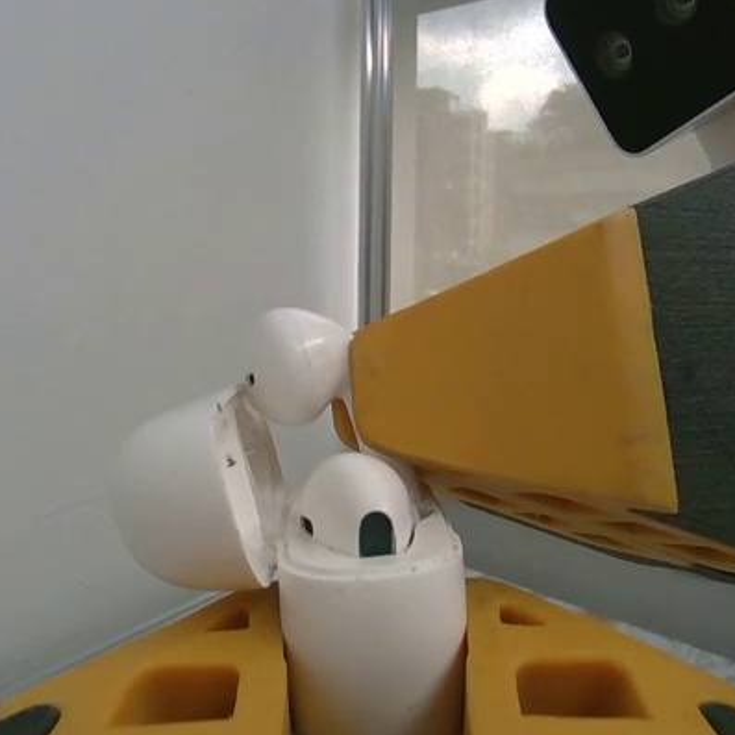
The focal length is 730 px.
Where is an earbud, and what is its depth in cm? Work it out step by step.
Position in the image: (298, 374)
Opposite edges: (291, 425), (306, 311)
Span in pixels = √((306 − 291)² + (425 − 311)²) = 115 px
Real span ≈ 1.5 cm
Depth = focal length × real span / span in pixels = 730 × 1.5 / 115 = 9.5 cm
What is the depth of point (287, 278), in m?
0.884
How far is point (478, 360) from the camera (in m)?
0.090
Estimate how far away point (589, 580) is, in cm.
86.8
